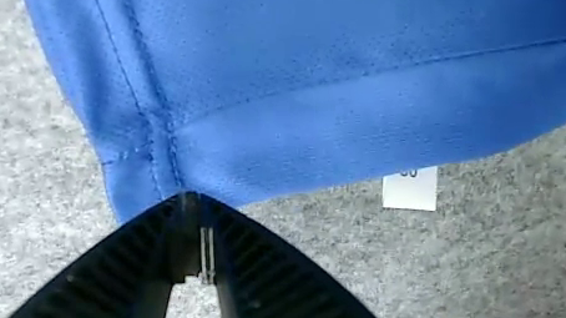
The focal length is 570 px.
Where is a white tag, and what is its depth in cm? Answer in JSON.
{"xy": [410, 187], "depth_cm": 16.1}
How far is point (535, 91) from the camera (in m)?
0.140
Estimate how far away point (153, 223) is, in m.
0.119
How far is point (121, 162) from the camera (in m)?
0.143
